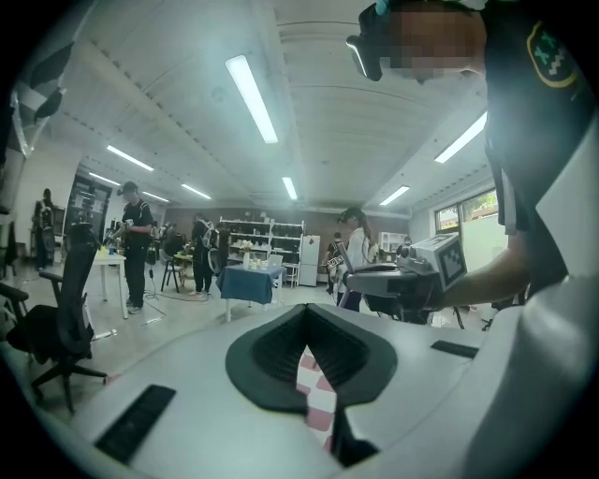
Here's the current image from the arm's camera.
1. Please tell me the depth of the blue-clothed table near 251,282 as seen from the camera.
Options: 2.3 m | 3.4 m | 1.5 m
1.5 m
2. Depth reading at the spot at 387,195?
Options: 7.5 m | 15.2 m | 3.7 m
3.7 m
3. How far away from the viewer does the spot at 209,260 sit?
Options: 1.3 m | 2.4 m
2.4 m
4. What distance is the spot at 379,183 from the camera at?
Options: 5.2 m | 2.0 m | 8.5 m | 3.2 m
3.2 m
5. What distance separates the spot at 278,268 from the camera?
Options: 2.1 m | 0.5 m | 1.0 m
2.1 m
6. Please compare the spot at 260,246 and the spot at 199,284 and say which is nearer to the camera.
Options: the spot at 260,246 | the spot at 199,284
the spot at 199,284
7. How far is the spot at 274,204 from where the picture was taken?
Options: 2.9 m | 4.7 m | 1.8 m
4.7 m
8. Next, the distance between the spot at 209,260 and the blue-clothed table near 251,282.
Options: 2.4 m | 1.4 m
1.4 m
